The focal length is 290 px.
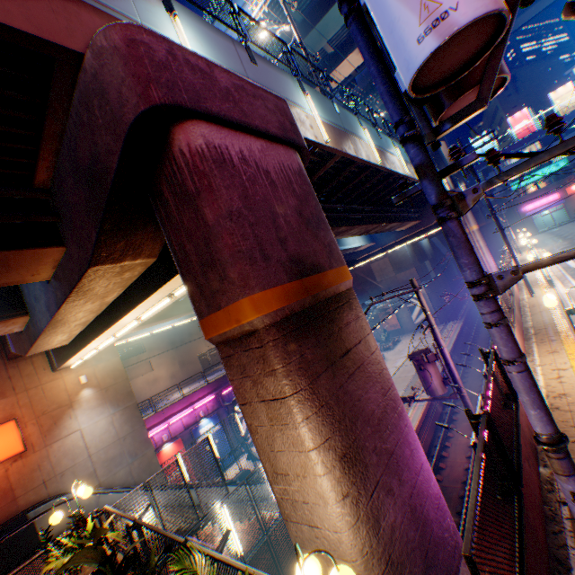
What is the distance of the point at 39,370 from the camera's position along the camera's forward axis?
15.1 metres

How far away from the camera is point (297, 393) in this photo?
409 cm

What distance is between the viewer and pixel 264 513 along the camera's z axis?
1275 cm

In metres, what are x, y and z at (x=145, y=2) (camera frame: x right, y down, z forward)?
(-2.76, -5.52, 5.56)

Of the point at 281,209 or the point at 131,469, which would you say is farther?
the point at 131,469

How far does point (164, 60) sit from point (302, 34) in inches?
949

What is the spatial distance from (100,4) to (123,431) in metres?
19.0

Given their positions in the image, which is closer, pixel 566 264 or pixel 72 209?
pixel 72 209

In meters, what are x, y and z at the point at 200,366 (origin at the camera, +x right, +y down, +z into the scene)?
(-14.61, 13.24, 48.44)

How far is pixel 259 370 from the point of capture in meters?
4.29

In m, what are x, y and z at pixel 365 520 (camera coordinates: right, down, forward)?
(1.11, 3.33, 4.10)

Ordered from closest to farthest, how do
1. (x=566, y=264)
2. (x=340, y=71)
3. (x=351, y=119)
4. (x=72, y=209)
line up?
(x=72, y=209) → (x=351, y=119) → (x=566, y=264) → (x=340, y=71)

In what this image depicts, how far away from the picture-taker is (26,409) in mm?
14312

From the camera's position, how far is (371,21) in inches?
122

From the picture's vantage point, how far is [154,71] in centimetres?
400

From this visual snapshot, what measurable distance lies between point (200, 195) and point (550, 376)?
10.5m

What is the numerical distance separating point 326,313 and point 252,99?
14.4ft

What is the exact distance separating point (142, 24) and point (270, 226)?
459cm

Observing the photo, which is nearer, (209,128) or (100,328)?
(209,128)

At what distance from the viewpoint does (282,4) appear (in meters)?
13.8

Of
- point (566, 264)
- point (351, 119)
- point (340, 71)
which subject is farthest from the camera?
point (340, 71)

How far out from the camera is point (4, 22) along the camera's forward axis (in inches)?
141

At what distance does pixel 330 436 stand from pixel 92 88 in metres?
6.22
